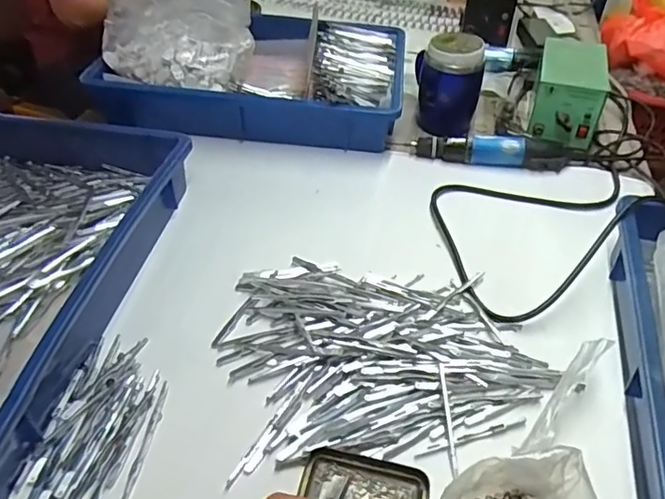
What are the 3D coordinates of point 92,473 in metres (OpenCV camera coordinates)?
(-0.186, 0.173, 0.435)

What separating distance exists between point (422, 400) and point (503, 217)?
0.289 metres

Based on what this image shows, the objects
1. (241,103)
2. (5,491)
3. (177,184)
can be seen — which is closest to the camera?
(5,491)

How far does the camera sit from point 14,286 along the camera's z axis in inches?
22.71

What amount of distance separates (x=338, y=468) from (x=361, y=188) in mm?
386

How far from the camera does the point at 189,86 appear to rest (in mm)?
774

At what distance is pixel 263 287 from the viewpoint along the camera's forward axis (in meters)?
0.573

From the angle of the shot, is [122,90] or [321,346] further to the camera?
[122,90]

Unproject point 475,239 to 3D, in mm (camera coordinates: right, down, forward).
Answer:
(169, -12, 637)

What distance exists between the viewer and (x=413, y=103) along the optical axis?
854mm

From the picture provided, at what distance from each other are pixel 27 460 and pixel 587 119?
0.768 meters

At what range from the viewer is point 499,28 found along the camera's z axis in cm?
105.5

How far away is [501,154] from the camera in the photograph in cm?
74.6

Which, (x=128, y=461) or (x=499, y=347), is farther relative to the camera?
(x=499, y=347)

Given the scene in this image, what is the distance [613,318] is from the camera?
1.873 ft

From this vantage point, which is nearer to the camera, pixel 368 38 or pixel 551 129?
pixel 551 129

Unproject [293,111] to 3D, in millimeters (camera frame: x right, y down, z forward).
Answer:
(-53, -188, 744)

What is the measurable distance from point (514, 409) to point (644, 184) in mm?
440

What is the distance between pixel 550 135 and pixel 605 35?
0.352m

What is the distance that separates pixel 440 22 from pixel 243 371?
0.934 m

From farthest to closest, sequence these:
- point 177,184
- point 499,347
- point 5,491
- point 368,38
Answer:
point 368,38 → point 177,184 → point 499,347 → point 5,491

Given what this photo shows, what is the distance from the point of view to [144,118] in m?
0.783

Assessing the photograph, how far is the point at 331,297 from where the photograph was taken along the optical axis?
560 mm
